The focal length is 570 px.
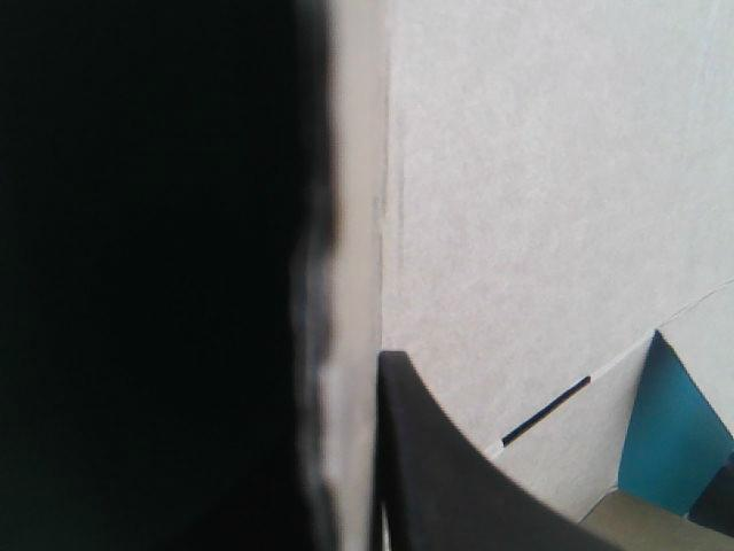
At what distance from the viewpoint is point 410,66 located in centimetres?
12.3

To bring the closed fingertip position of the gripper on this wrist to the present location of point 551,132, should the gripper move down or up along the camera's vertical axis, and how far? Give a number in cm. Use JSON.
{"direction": "up", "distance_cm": 6.5}

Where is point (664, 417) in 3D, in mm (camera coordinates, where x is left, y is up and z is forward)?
(-151, -85, 287)

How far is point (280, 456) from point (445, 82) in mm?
91

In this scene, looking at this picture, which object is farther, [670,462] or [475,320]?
[670,462]

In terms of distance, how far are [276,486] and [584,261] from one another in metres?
0.163

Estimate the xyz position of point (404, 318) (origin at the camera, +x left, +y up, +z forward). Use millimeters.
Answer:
(-11, -19, 147)

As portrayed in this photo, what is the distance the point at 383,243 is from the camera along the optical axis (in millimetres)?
135

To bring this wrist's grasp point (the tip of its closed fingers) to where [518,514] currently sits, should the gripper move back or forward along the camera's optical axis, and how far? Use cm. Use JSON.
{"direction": "back", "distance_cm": 5.6}

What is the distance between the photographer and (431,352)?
0.524 ft

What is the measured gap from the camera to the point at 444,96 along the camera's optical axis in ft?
0.436

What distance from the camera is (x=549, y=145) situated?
0.168m

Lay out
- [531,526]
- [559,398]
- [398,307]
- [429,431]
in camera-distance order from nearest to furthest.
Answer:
[531,526], [429,431], [398,307], [559,398]

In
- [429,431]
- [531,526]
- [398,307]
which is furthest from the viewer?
[398,307]

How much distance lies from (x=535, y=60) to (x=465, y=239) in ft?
0.166

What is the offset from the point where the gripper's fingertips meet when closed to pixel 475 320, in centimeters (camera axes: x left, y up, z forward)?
(-3.2, 0.9, 5.0)

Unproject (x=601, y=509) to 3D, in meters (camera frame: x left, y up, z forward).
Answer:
(-0.123, -0.135, 0.296)

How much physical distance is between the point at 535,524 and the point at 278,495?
0.030 metres

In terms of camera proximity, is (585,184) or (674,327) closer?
(585,184)

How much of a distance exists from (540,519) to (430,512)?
0.47 inches

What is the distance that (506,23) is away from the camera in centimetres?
13.9

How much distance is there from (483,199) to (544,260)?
0.045 meters

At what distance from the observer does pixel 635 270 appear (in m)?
0.238

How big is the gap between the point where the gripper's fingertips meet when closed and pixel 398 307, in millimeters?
30

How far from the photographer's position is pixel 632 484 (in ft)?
0.988

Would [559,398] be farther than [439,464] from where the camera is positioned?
Yes

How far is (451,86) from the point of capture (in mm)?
133
